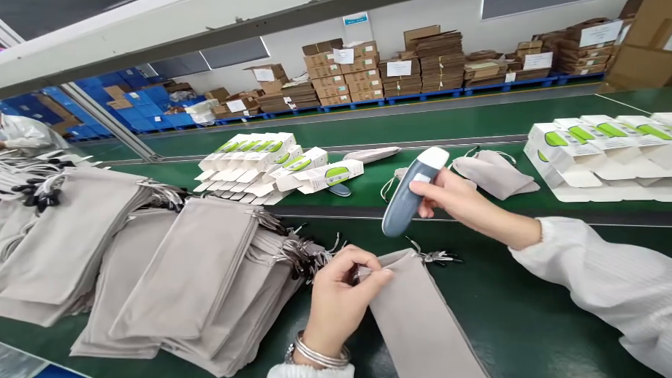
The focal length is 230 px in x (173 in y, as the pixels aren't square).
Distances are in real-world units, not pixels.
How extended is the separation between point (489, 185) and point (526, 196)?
3.60 inches

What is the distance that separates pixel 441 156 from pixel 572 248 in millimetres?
180

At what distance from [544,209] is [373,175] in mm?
387

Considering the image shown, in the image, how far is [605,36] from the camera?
1.722 m

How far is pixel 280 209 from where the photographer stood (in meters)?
0.614

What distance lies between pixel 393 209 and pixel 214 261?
237 mm

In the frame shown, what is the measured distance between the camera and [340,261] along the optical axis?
276 millimetres

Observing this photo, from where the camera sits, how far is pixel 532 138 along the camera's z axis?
51.1cm

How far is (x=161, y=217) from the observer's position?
1.100 feet

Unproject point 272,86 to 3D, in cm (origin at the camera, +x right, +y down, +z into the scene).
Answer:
(-99.8, -215.7, 348.0)

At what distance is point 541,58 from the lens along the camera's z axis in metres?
2.207

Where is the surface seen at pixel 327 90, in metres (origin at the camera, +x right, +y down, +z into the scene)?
(-0.125, -1.910, 3.173)

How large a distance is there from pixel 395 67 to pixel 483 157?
9.812 feet

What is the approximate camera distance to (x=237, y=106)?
3967 millimetres

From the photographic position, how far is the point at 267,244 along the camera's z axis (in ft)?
1.146

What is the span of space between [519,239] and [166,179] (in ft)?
5.000

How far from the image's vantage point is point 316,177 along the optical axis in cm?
55.4

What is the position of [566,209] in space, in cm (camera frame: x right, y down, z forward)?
(43.7, 5.2, 41.3)
